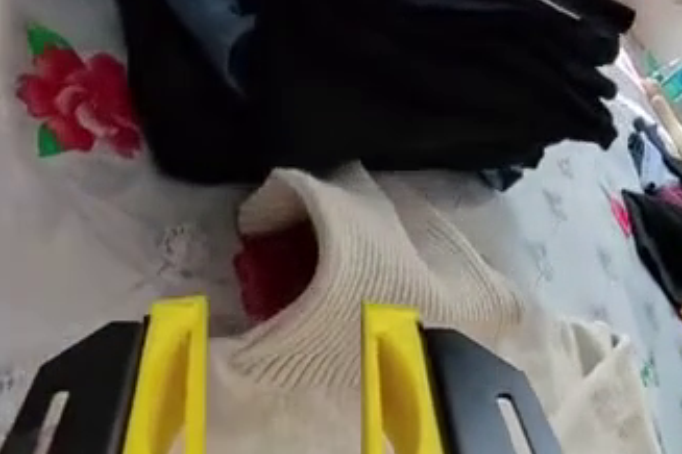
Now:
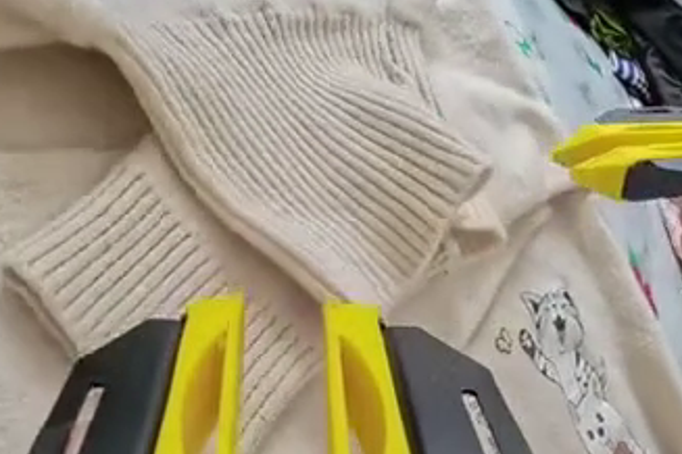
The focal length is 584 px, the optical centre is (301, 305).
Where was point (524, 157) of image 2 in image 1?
out of view
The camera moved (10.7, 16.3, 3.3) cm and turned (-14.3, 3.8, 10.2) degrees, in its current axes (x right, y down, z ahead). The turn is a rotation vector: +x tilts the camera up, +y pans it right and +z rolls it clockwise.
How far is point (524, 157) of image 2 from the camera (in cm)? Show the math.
Match in image 1: out of view, so can't triangulate
Estimated depth ~ 44.7 cm
